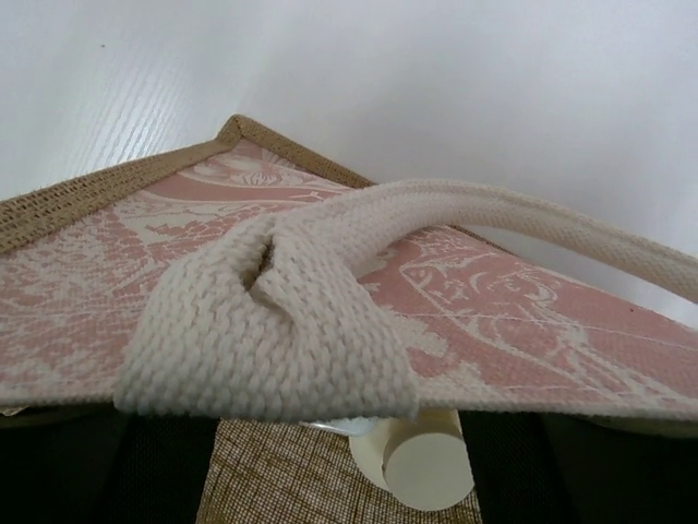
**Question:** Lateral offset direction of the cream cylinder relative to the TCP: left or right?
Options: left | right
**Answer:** right

